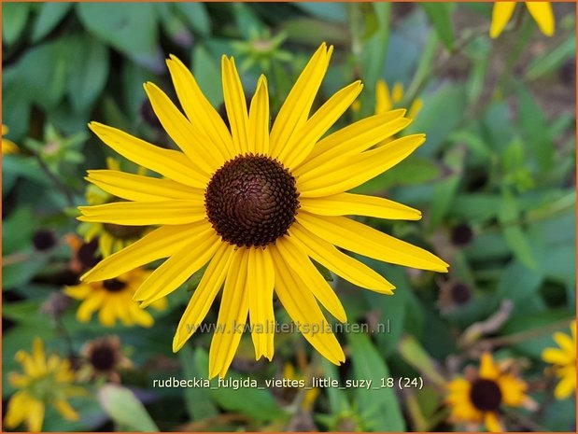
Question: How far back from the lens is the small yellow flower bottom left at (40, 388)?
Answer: About 26.7 centimetres.

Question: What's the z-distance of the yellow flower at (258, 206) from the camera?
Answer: About 18.1 centimetres.

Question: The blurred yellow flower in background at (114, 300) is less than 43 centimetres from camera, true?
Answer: Yes.

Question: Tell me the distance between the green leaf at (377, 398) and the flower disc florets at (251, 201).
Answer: About 8.5 centimetres.

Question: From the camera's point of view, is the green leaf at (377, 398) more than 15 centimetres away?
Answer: Yes.

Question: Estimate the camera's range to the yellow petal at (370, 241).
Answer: About 18.1 centimetres.

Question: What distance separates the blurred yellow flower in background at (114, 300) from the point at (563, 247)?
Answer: About 13.2 centimetres.

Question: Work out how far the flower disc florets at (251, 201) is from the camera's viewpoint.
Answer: About 18.1 centimetres.

